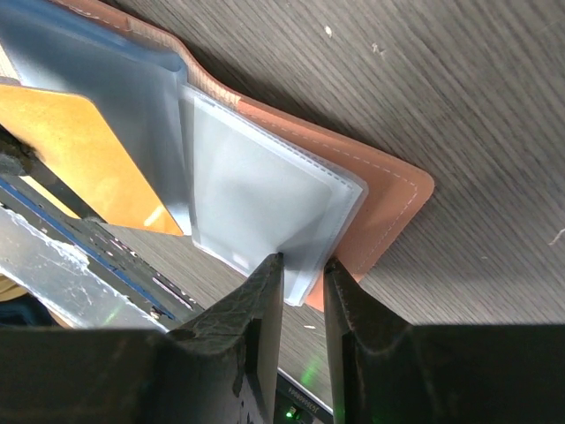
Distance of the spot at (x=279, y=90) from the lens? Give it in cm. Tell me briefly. From the lens, the spot at (x=279, y=90) is about 10.7cm away.
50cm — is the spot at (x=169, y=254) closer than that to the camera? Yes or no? Yes
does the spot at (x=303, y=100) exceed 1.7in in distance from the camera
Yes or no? Yes
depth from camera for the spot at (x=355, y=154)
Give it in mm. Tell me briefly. The estimated depth of the spot at (x=355, y=154) from the camera is 102mm.
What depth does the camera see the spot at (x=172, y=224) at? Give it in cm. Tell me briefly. From where the picture was taken, the spot at (x=172, y=224) is about 17.0cm away.
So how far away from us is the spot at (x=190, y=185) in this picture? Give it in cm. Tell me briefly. Looking through the camera, the spot at (x=190, y=185) is about 14.4cm away.
